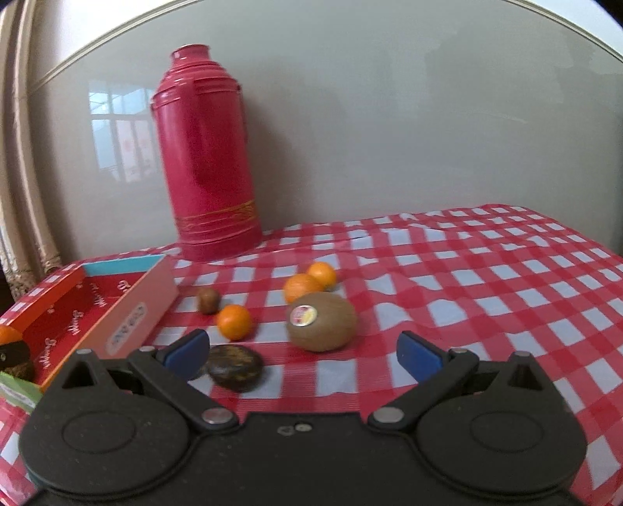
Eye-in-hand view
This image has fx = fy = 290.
Question: How far does the camera sit from point (x=236, y=52)?
(1) 0.81 m (2) 0.44 m
Answer: (2) 0.44 m

Question: What's the z-distance of point (x=550, y=287) from the camera?
(1) 0.24 m (2) 0.39 m
Answer: (1) 0.24 m

Question: How much distance separates the camera from point (x=154, y=242)?
(1) 0.37 m (2) 0.96 m (3) 0.59 m (4) 0.23 m
Answer: (3) 0.59 m

